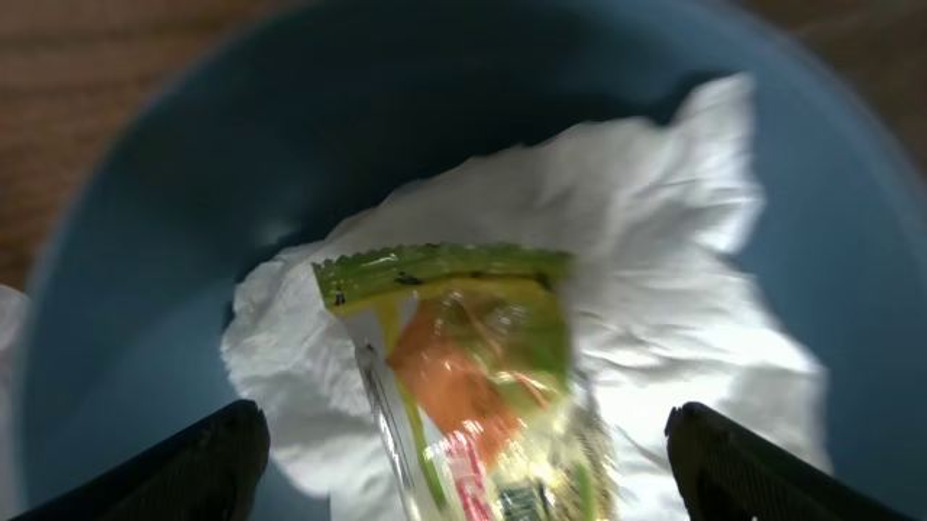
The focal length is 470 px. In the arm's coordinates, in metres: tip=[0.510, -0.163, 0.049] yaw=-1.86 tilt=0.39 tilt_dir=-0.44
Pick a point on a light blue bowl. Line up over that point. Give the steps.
Light blue bowl: pixel (371, 89)
Going straight down, the gripper lands at: (459, 398)
Error right in the image ≈ -0.020 m
Error up in the image ≈ 0.071 m
Image right, in the arm's axes = (cos(yaw), sin(yaw)) = (cos(-1.86), sin(-1.86)) = (-0.285, -0.958)
Image up, in the arm's axes = (-sin(yaw), cos(yaw)) = (0.958, -0.285)
Move = error right × image right + error up × image up = -0.020 × (-0.285, -0.958) + 0.071 × (0.958, -0.285) = (0.074, -0.001) m
Target = tip + move = (0.510, -0.163) + (0.074, -0.001) = (0.584, -0.164) m
Distance to move = √(0.074² + (-0.001)²) = 0.074 m
Lined up already (within 0.02 m)? 0.074 ≥ 0.02, so no
